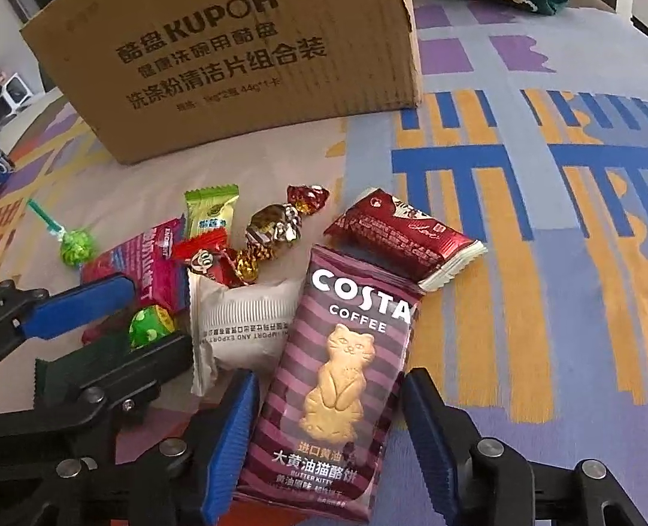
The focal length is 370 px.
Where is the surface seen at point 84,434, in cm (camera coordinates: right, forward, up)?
(-6.8, 8.0, -4.8)

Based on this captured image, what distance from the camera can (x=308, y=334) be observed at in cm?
11.1

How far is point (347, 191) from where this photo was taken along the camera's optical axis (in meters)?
0.174

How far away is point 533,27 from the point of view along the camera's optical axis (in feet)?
0.745

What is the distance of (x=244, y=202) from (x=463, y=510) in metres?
0.170

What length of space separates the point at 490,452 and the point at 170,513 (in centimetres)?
6.7

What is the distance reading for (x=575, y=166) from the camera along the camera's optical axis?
5.80 inches

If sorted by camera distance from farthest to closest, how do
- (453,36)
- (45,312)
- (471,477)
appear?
(453,36) → (45,312) → (471,477)

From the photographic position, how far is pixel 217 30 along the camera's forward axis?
0.156 m

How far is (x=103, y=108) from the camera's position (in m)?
0.200

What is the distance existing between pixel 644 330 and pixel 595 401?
0.122ft

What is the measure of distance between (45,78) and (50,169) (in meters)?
0.735

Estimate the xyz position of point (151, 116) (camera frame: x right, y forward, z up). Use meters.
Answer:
(-0.111, 0.208, 0.096)

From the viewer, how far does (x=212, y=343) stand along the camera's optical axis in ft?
0.391

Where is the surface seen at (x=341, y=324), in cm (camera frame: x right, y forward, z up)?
(0.5, 11.4, -1.9)

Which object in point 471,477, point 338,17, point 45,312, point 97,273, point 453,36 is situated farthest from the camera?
point 453,36

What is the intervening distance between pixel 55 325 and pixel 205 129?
5.90 inches

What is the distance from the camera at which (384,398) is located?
108 millimetres

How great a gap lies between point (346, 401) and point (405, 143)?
134 mm

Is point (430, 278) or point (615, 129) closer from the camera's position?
point (430, 278)

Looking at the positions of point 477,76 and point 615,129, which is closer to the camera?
point 615,129

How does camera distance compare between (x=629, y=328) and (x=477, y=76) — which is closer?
(x=629, y=328)

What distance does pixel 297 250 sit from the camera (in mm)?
163
